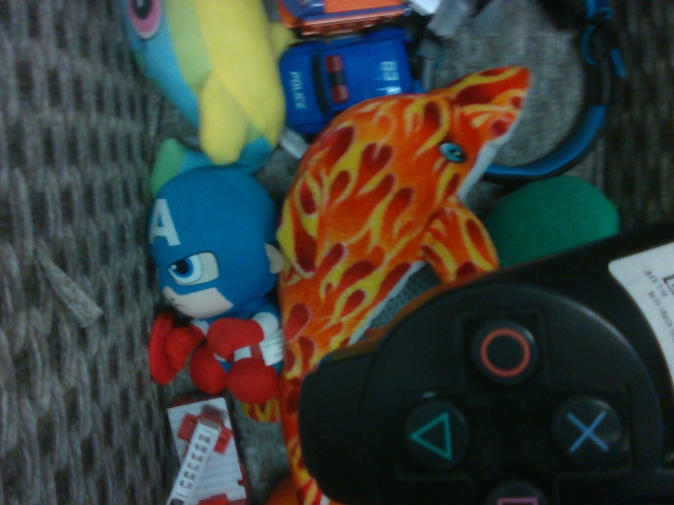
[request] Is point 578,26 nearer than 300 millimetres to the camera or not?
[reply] no
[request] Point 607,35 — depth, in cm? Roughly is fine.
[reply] 40 centimetres
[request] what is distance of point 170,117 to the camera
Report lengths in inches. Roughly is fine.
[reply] 16 inches
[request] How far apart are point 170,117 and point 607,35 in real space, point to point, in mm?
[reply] 280 millimetres
